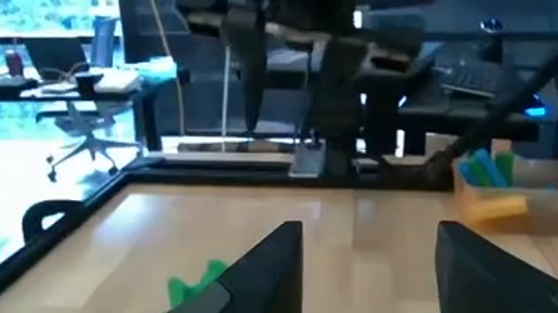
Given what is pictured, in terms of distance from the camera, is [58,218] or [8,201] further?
[8,201]

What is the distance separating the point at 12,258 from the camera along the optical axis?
59.8 cm

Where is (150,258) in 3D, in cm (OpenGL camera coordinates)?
(-15.8, -12.7, -60.6)

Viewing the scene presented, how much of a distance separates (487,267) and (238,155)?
0.871 meters

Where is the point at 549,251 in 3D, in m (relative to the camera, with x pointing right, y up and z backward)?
(0.341, -0.119, -0.578)

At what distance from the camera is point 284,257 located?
84 mm

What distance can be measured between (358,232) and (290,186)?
7.47 inches

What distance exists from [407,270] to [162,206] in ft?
1.274

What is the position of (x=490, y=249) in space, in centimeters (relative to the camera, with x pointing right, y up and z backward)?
(3.9, -1.7, -8.6)

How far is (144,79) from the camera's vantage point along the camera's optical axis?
230.8cm

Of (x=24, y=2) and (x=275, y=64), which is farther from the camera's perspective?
(x=24, y=2)

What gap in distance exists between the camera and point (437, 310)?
48.0 centimetres

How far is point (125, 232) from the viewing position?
68.0 centimetres

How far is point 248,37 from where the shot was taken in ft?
1.135

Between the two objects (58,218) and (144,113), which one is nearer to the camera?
(58,218)

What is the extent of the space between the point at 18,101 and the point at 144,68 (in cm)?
58.3

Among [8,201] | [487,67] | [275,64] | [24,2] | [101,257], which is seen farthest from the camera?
[24,2]

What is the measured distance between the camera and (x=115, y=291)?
0.542 m

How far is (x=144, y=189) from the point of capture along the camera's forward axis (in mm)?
826

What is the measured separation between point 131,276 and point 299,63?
2.522 feet

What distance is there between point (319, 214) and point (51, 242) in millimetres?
364

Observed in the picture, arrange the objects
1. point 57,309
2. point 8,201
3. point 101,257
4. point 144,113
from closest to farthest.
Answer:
1. point 57,309
2. point 101,257
3. point 144,113
4. point 8,201

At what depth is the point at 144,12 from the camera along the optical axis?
11.227 ft
